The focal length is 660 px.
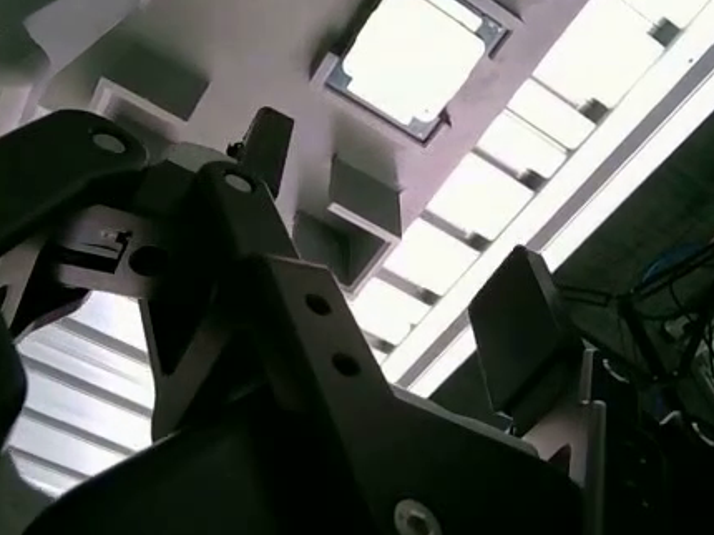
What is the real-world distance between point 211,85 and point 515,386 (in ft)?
0.622

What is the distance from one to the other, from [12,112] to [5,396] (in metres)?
0.085

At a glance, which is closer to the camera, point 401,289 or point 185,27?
point 185,27

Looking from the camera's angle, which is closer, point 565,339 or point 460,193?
point 565,339

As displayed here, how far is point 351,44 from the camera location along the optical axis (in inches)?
9.65

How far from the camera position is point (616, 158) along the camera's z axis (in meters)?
0.290

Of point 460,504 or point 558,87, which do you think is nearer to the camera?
point 460,504

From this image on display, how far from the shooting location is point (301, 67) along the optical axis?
26.1 centimetres

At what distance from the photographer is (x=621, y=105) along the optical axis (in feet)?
0.905

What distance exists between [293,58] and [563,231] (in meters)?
0.149

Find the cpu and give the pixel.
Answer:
(412,55)

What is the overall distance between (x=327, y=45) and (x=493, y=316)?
0.495ft

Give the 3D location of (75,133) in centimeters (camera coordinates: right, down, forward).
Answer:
(-4.5, -2.1, 10.3)

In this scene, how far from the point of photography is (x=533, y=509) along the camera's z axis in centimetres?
8.2

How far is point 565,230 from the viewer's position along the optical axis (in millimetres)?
311

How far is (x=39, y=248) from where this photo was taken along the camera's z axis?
0.091m

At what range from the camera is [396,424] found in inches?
3.06

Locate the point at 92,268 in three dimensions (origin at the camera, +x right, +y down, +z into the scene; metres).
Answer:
(-0.041, 0.000, 0.101)
